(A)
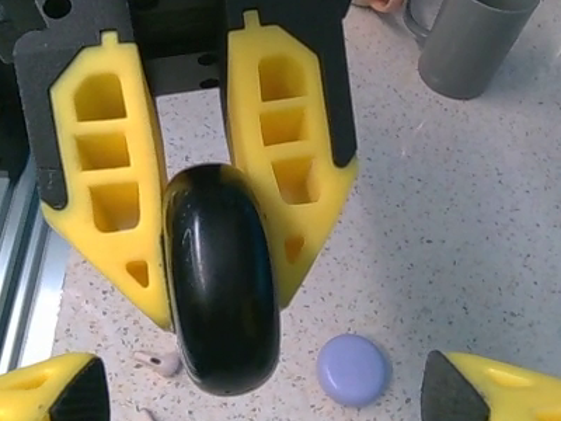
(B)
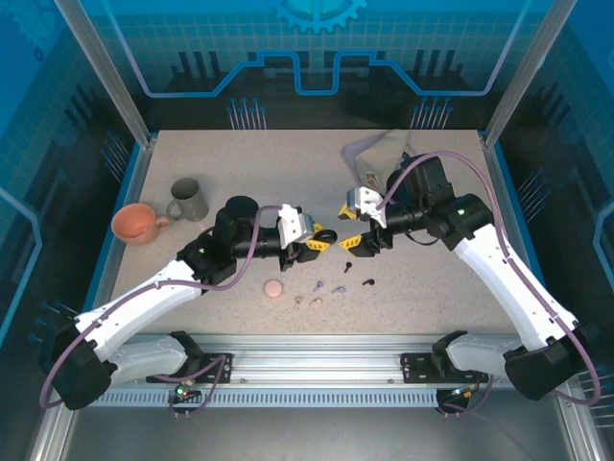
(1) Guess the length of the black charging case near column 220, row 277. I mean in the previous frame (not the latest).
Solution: ~4.6cm
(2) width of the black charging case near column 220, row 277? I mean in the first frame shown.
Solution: ~2.0cm
